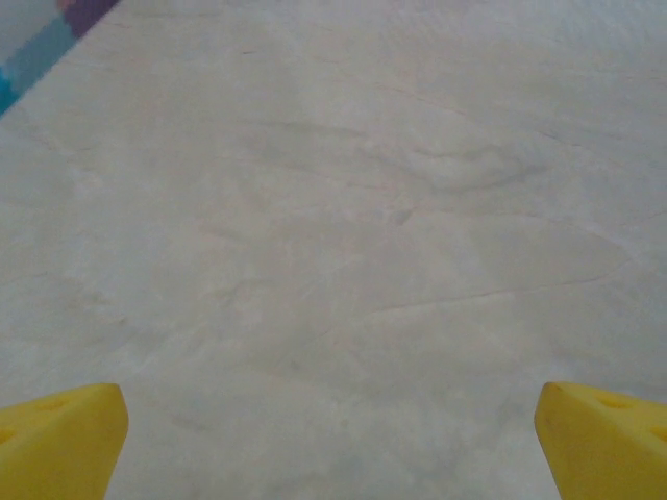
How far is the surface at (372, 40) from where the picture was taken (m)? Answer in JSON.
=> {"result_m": 0.293}
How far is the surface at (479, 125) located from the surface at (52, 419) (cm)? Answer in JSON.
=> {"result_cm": 23.8}
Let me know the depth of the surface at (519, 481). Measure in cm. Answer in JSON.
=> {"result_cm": 13.6}
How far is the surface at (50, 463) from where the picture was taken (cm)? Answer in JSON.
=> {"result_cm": 7.0}
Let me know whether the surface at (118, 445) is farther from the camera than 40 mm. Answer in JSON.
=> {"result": true}
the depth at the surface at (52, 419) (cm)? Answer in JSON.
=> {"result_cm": 7.3}
